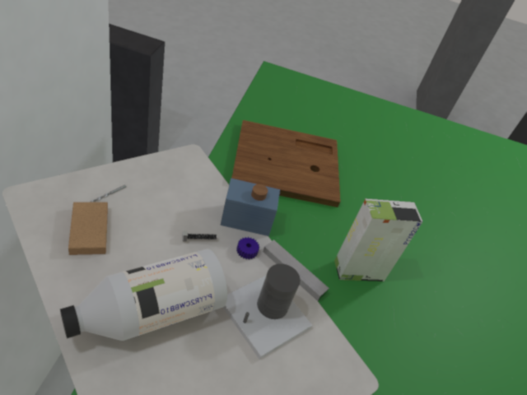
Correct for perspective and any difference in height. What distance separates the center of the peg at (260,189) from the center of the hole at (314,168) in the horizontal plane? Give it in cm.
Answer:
16
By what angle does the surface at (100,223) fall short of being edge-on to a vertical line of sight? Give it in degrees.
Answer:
90
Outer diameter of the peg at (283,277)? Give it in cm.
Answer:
4
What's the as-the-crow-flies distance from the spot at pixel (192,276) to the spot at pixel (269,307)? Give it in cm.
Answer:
10
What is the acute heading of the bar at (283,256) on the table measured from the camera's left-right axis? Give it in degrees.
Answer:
44
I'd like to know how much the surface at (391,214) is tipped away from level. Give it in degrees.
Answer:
0
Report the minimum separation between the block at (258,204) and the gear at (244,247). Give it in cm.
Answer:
2
